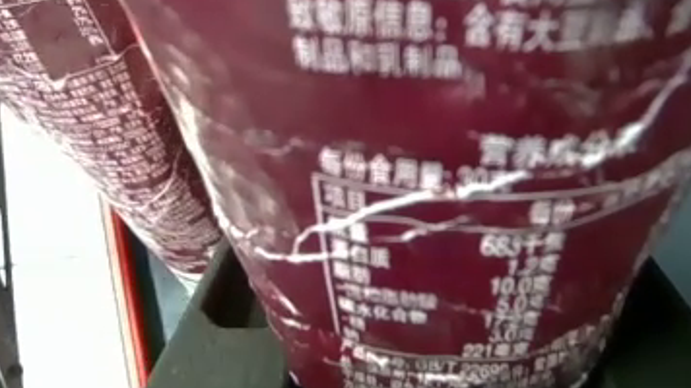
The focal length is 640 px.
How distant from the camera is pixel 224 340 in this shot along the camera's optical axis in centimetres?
8.6

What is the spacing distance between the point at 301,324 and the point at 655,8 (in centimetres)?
4.6

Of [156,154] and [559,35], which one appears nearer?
[559,35]

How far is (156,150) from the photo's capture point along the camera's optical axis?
152mm

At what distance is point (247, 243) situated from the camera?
62 millimetres

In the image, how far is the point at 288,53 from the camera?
0.041m

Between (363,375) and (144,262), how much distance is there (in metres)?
0.232

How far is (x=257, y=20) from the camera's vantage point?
1.57 inches

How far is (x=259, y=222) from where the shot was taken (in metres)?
0.058

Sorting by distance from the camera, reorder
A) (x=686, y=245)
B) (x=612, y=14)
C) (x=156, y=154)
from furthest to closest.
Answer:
(x=686, y=245) > (x=156, y=154) > (x=612, y=14)

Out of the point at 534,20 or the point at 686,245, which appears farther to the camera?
the point at 686,245

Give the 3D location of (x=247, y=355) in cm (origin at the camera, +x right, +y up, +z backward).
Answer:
(-1.3, -2.1, -8.4)

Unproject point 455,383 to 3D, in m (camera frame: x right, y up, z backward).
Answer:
(0.012, -0.020, -0.069)

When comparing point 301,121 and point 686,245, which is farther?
point 686,245

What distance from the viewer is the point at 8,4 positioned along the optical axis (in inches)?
4.41

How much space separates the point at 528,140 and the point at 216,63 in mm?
22

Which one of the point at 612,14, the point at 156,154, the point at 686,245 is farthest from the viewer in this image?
the point at 686,245

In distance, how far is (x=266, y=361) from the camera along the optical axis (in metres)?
0.084

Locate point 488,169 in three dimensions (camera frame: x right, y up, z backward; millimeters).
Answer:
(10, 2, -46)

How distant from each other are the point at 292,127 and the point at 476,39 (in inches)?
0.60

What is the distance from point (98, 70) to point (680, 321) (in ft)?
0.371

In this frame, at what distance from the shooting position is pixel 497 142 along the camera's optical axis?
0.044 m

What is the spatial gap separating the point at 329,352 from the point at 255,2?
0.042m
